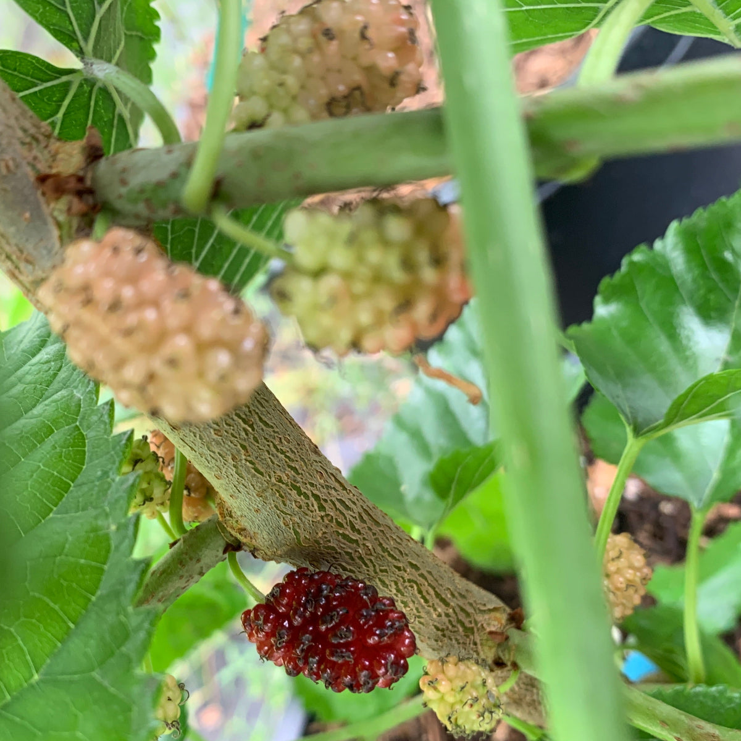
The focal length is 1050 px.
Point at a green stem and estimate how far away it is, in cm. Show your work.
Pixel: (693, 599)
Edge pixels: (693, 507), (693, 682)
Apparent size = 682 - 507 = 175 px
Real size ≈ 3.2 cm
Distance from the camera = focal length × real size / apparent size = 1050 × 3.2 / 175 = 19.2 cm
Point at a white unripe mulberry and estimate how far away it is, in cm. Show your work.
Pixel: (153, 327)
Edge pixels: (58, 267), (251, 389)
Apparent size = √((251 - 58)² + (389 - 267)²) = 228 px
Real size ≈ 2.2 cm
Distance from the camera = focal length × real size / apparent size = 1050 × 2.2 / 228 = 10.1 cm
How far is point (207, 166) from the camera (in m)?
0.102
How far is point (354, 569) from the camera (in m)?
0.153
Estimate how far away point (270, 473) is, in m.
0.136
